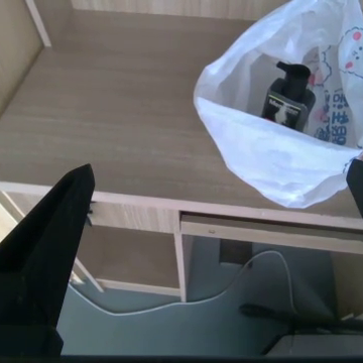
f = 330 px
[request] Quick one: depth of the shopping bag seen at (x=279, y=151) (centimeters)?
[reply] 41.1cm
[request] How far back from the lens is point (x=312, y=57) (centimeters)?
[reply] 58.0cm
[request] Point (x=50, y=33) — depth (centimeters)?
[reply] 66.2cm
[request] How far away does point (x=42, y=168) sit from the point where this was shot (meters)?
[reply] 0.501m
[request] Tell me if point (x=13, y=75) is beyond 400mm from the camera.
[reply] Yes
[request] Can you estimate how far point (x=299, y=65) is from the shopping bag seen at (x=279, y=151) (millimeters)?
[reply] 116mm
